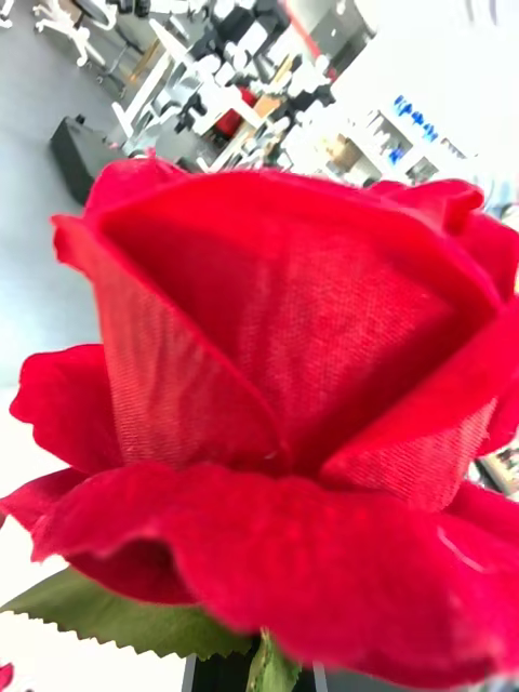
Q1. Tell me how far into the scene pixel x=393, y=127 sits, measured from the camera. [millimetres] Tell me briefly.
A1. In this image, the depth of pixel x=393, y=127 is roughly 5795 millimetres.

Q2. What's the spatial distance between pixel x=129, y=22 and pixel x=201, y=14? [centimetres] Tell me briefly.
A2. The distance of pixel x=129, y=22 from pixel x=201, y=14 is about 281.4 centimetres.

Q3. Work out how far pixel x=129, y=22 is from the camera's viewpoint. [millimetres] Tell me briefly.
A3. Relative to the camera, pixel x=129, y=22 sits at a depth of 4482 millimetres.

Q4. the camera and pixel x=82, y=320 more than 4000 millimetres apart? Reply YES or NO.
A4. NO

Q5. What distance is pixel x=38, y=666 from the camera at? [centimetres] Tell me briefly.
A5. Pixel x=38, y=666 sits 36.5 centimetres from the camera.

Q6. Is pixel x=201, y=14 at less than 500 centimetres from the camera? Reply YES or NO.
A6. YES

